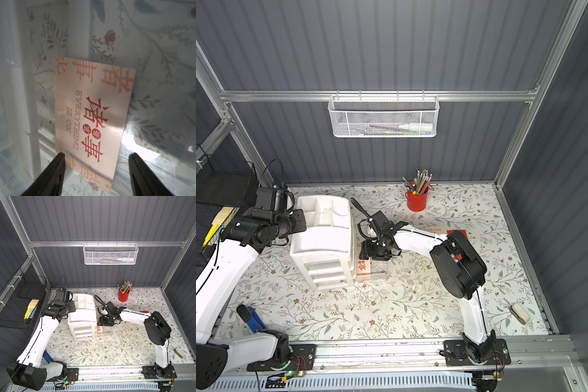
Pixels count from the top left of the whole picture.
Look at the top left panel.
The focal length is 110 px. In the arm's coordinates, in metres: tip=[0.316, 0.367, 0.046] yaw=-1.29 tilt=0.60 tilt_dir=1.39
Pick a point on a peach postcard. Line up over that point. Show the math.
Peach postcard: at (92, 115)
Spot straight below the gripper: (114, 139)
Offset right in the picture ≈ -0.028 m
Offset up in the picture ≈ 0.023 m
Picture right, in the arm's axes = (cos(yaw), sin(yaw)) = (cos(-1.29), sin(-1.29)) = (0.277, -0.961)
Picture up, in the arm's axes = (-sin(yaw), cos(yaw)) = (0.961, 0.277)
Move = offset right × picture right + offset up × picture up = -0.028 × (0.277, -0.961) + 0.023 × (0.961, 0.277) = (0.014, 0.033) m
Target = tip + move = (0.316, 0.367) + (0.014, 0.033) = (0.330, 0.400) m
Distance to move = √(0.014² + 0.033²) = 0.036 m
Already lined up (within 0.02 m)? 0.036 ≥ 0.02, so no
